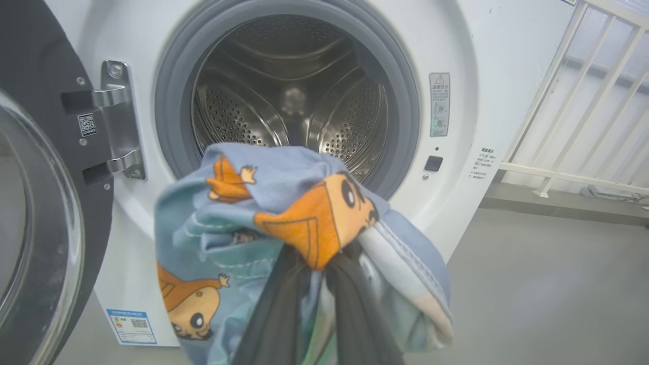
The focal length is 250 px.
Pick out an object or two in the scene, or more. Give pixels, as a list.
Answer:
- steel drum (289, 101)
- fabric (284, 203)

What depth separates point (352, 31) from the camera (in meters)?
0.256

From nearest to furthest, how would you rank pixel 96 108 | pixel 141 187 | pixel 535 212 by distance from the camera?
pixel 96 108 → pixel 141 187 → pixel 535 212

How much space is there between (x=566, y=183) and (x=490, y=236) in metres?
0.847

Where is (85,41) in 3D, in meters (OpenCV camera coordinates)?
(-0.212, -0.122, 0.210)

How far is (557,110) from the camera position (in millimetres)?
1236

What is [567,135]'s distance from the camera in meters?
1.293

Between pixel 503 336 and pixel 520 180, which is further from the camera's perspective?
pixel 520 180

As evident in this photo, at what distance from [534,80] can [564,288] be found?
3.055 feet

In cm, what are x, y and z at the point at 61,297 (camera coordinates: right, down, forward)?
(-23.1, 10.5, 20.7)

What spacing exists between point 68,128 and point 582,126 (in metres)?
1.894

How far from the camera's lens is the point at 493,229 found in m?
1.105

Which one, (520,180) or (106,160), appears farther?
(520,180)

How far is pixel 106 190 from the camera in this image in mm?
243

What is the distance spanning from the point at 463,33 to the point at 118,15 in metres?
0.338

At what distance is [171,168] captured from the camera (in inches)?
11.86

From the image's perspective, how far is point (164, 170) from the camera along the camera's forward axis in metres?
0.299

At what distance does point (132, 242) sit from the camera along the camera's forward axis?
32.5cm
